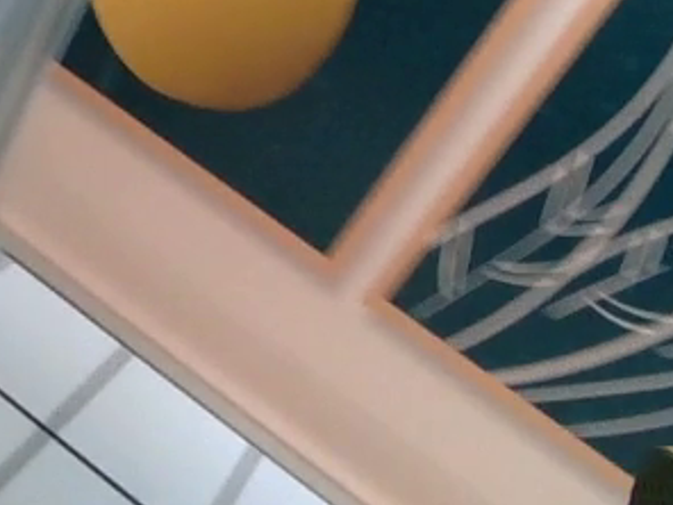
1. Taking depth into account, what's the distance between the spot at 512,98 and the spot at 421,451?
About 8.9in
2. Find out if the spot at 185,17 is farther than 10in from the camera
(yes/no)
Yes
3. Give an estimate of the distance between the spot at 185,17 and the spot at 196,14.
About 0.3in
4. Is the spot at 421,451 or the spot at 512,98 the nearer one?
The spot at 512,98
5. how far away is the spot at 383,128 from the camera in this shot
About 20.5in
